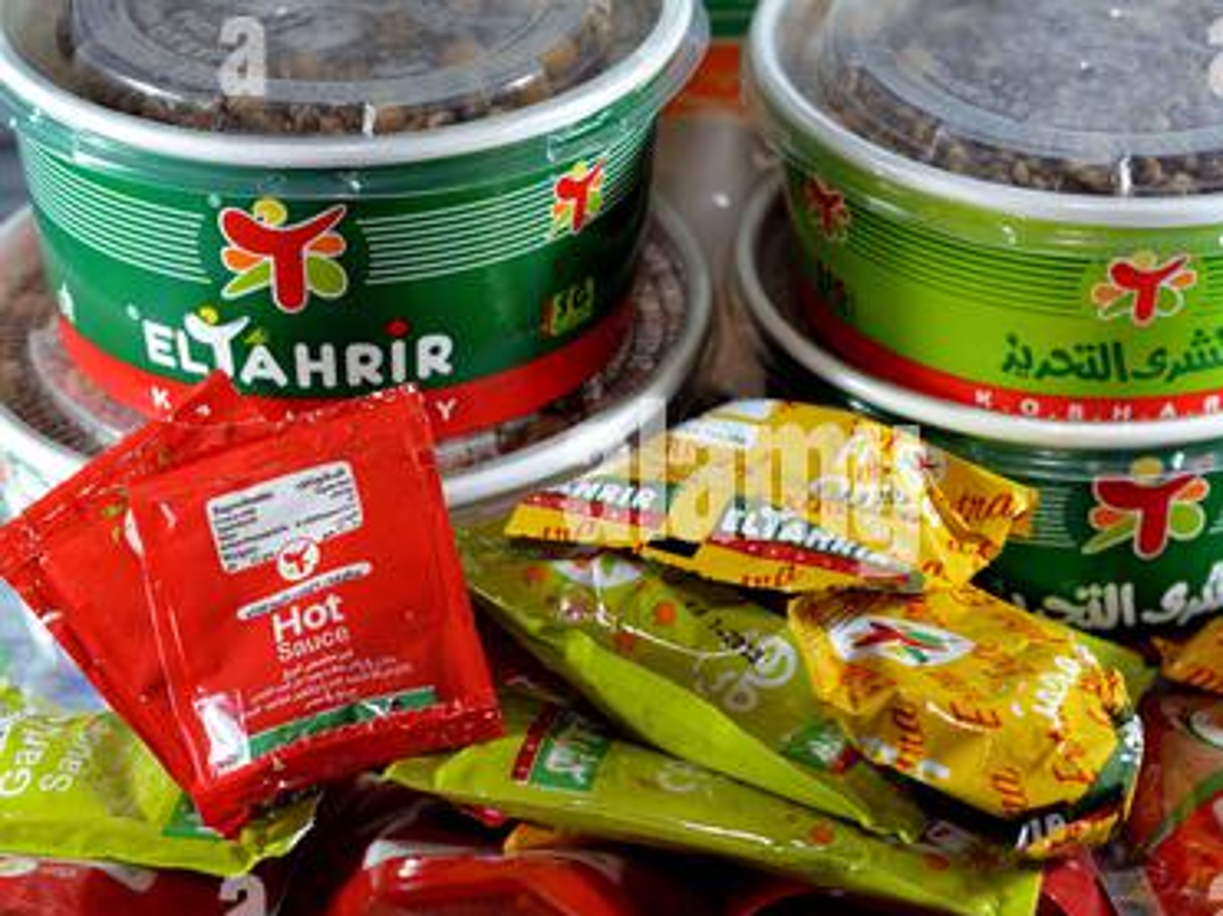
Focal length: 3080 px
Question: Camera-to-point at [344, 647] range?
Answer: 0.603 m.

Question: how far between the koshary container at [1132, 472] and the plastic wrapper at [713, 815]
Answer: 0.140 m.

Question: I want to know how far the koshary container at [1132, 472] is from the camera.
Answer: 0.674 m.

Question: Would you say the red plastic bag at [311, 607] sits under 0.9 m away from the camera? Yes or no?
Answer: Yes.

